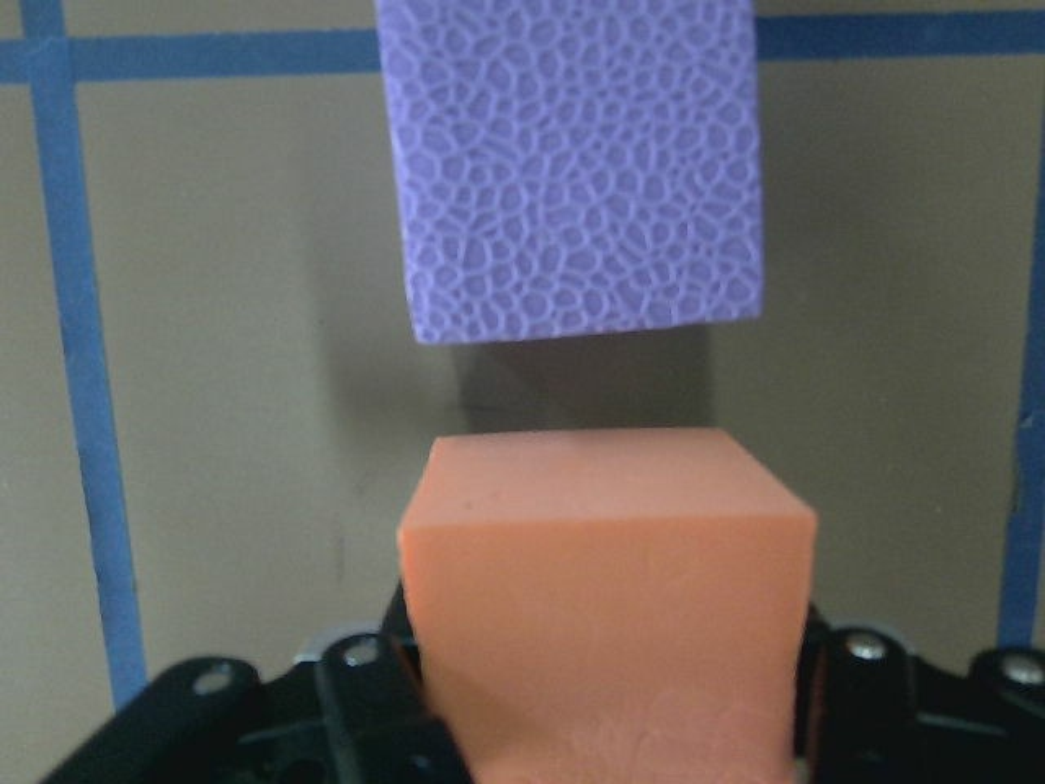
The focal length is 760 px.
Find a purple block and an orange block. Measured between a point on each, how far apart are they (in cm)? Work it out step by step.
Purple block: at (569, 165), depth ≈ 12.1 cm
Orange block: at (604, 588), depth ≈ 11.8 cm
Gap across the image ≈ 6.7 cm
Depth gap = 12.1 − 11.8 = 0.3 cm
Distance = √(gap across the image² + depth gap²) = √(6.7² + 0.3²) = 6.7 cm
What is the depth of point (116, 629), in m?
0.20
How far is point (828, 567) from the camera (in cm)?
20.3
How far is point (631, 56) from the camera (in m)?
0.12
